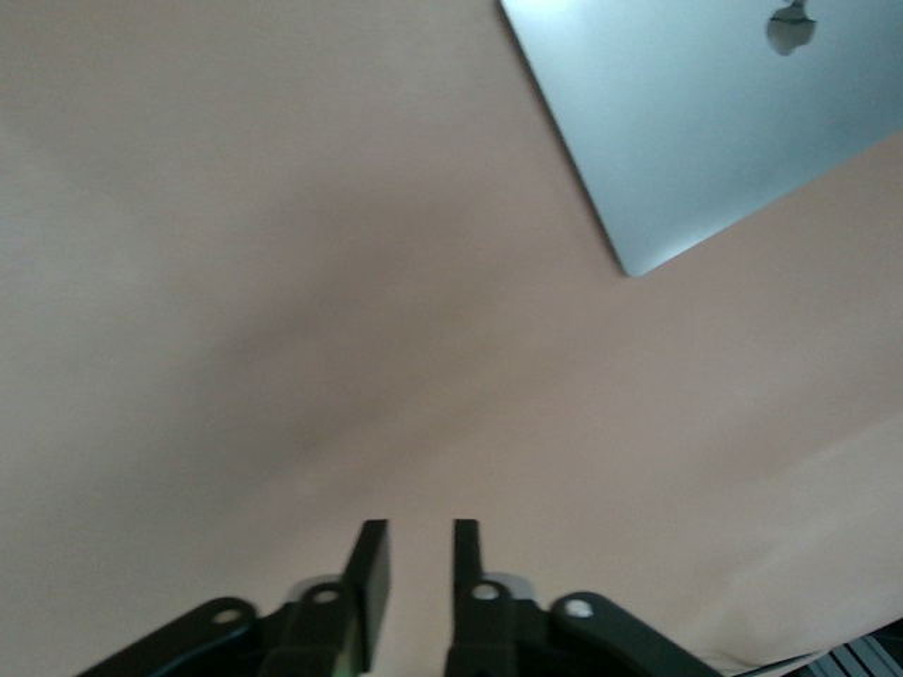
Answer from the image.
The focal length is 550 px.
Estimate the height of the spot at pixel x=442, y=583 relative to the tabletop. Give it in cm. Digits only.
0.0
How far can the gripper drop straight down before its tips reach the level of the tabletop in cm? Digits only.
24.1
